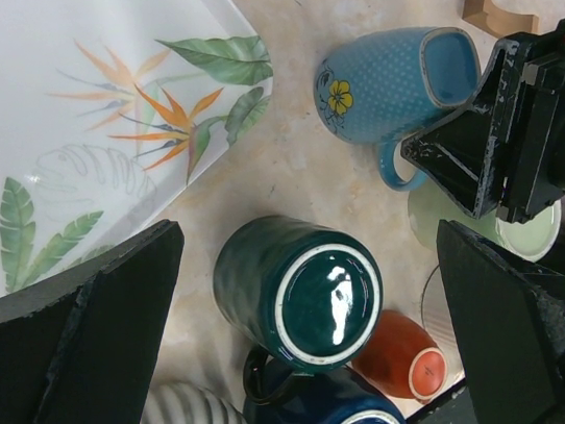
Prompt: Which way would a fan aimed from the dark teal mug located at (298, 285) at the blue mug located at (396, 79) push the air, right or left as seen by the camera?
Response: Right

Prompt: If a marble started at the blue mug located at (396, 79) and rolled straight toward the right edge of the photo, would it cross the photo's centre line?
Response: No

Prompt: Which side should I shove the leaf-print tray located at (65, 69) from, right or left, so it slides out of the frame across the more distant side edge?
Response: Left

